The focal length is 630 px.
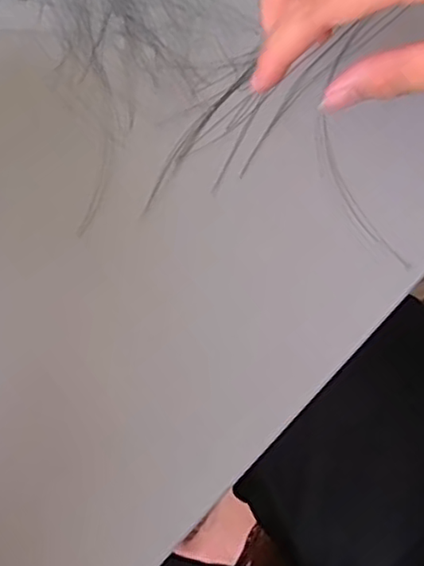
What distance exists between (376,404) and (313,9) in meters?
0.327

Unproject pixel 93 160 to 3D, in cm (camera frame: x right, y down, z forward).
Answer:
(-5.5, -5.7, 28.8)

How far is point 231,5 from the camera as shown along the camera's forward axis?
306 mm

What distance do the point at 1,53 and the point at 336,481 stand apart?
36.4cm

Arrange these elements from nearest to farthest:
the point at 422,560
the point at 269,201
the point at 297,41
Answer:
the point at 297,41 < the point at 269,201 < the point at 422,560

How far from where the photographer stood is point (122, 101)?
0.964 ft

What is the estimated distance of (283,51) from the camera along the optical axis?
237 mm

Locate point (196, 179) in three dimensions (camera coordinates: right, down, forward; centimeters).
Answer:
(-0.7, -4.9, 29.0)

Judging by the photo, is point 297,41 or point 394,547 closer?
point 297,41

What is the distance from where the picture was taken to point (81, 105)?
0.959 ft

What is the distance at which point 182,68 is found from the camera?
0.977 feet

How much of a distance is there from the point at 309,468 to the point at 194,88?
30.3 centimetres

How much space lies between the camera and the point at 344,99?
0.851 ft

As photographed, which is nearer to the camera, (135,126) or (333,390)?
(135,126)

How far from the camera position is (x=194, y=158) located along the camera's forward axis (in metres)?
0.290

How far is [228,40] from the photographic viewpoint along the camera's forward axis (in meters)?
0.302

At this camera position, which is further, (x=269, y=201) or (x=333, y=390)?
(x=333, y=390)

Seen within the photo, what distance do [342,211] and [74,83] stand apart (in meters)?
0.141

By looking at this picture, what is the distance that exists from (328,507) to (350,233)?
262 millimetres

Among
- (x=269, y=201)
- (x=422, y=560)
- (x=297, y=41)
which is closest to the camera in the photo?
(x=297, y=41)

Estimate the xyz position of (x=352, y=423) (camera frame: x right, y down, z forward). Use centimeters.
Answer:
(10.0, 9.8, 47.9)

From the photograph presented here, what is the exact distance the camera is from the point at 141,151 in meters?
0.290

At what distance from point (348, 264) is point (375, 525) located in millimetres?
252
